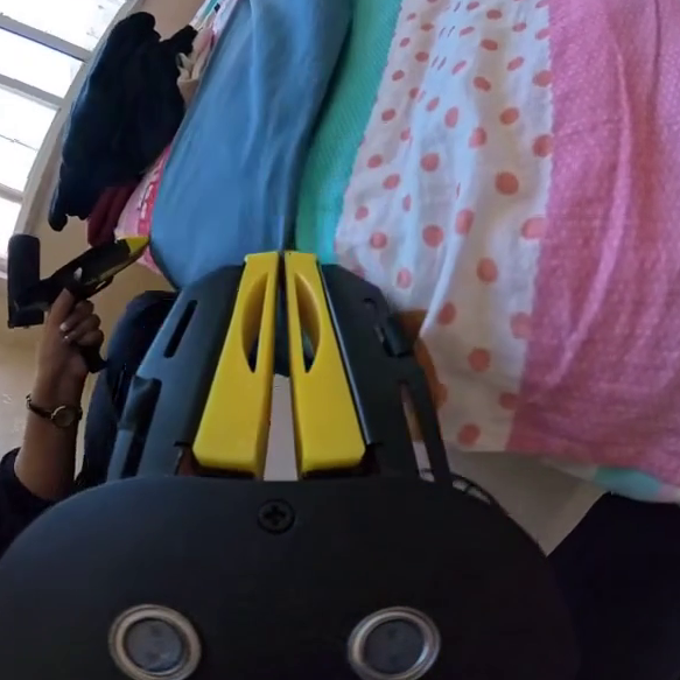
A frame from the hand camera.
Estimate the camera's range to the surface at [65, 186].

463 mm or so.

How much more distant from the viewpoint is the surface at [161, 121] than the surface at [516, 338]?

Looks like 303 mm.

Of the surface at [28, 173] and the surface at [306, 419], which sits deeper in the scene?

Farther: the surface at [28, 173]

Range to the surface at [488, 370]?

Estimated at 108 mm.

